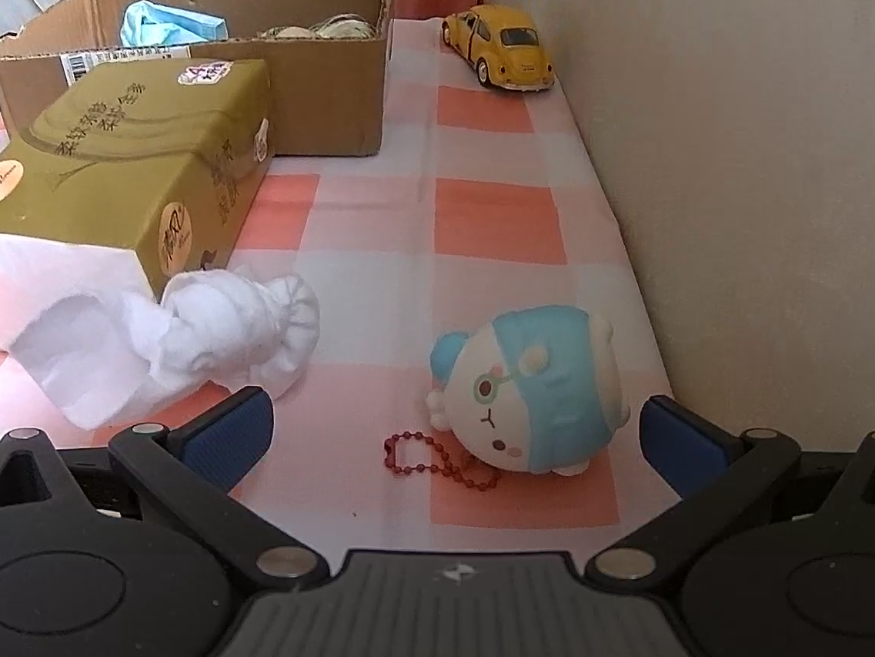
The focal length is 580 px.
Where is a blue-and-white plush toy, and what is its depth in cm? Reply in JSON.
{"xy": [531, 397], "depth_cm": 13.7}
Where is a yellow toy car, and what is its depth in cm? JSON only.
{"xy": [497, 38], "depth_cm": 35.1}
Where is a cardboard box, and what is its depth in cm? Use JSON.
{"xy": [325, 84], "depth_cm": 25.3}
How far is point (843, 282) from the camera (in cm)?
11.7
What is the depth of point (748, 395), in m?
0.155
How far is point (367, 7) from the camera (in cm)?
34.9
